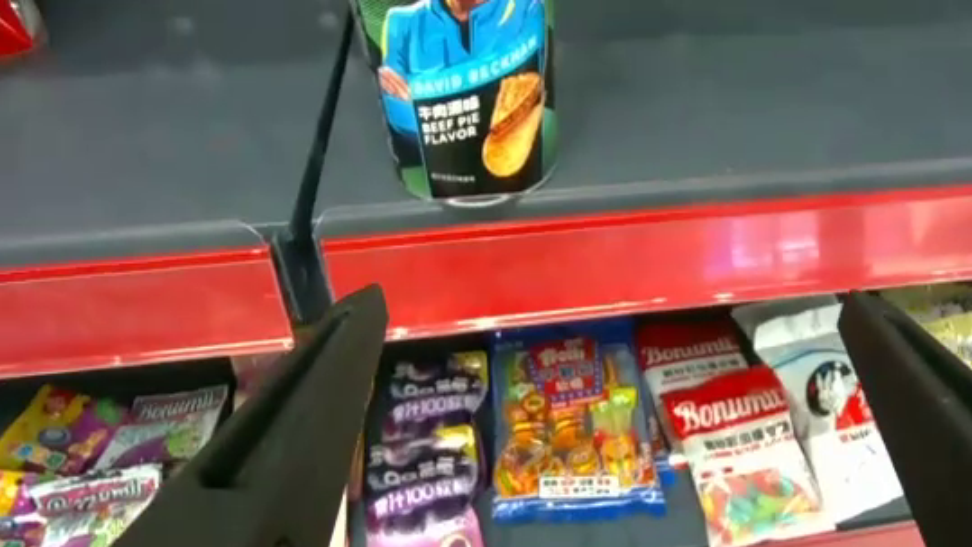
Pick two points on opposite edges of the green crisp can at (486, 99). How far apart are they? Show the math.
Real span ≈ 5.8 cm
Opposite edges: (380, 104), (553, 97)
Span in the image = √((553 - 380)² + (104 - 97)²) = 173 px
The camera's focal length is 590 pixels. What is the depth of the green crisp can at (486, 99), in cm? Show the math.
Depth = focal length · real span / span in the image = 590 · 5.8 / 173 = 19.8 cm
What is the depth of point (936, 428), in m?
0.09
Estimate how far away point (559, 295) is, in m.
0.22
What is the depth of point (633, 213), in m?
0.22
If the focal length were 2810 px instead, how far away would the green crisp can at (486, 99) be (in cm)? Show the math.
Depth = focal length · real span / span in the image = 2810 · 5.8 / 173 = 94.2 cm
